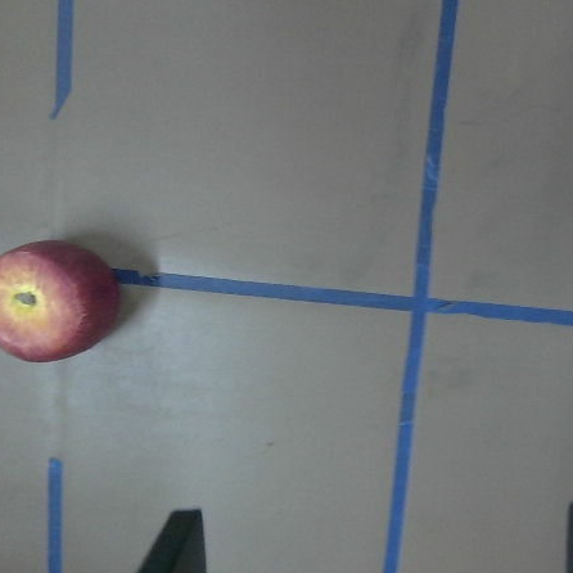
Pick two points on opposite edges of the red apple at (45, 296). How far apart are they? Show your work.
Actual span ≈ 7.0 cm
Edge pixels: (35, 243), (58, 359)
Span in pixels = √((58 - 35)² + (359 - 243)²) = 118 px
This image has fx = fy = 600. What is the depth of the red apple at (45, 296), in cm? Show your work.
Depth = focal length × actual span / span in pixels = 600 × 7.0 / 118 = 35.6 cm
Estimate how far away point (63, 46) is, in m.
0.384
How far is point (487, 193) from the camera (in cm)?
39.0
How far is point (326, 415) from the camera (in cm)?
41.7
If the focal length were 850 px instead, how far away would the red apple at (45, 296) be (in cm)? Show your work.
Depth = focal length × actual span / span in pixels = 850 × 7.0 / 118 = 50.4 cm
